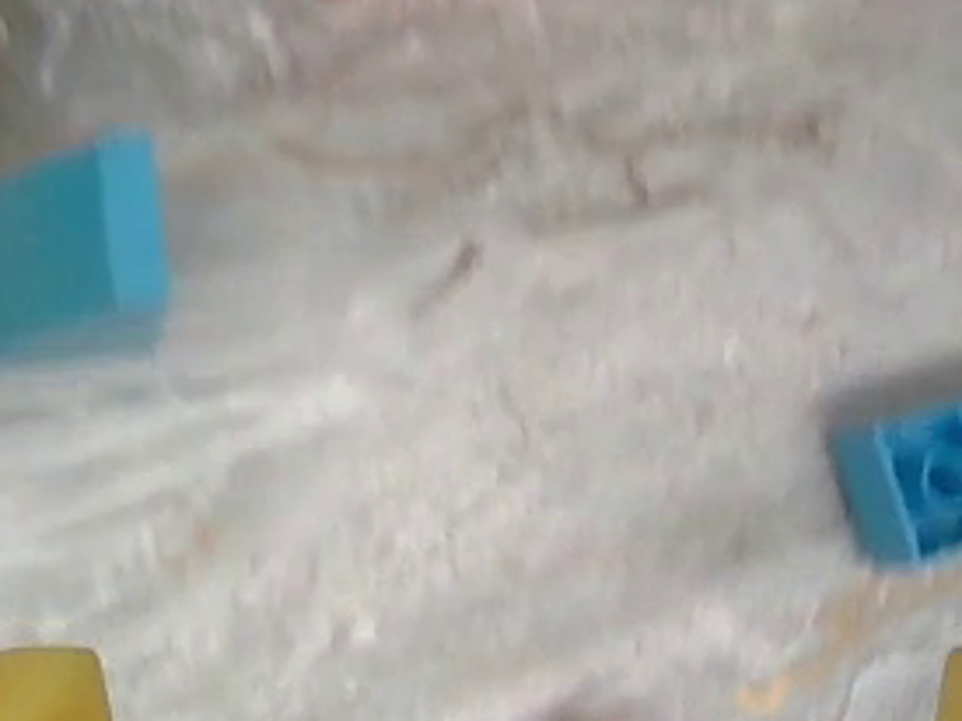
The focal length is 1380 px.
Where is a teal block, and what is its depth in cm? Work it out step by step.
Position in the image: (50, 250)
Opposite edges: (36, 161), (55, 356)
Size in pixels = sqrt((55 - 36)^2 + (356 - 161)^2) = 196 px
Actual size: about 3.7 cm
Depth = focal length * actual size / size in pixels = 1380 * 3.7 / 196 = 26.1 cm
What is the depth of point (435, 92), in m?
0.322
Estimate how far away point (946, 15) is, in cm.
37.3
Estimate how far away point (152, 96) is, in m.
0.302
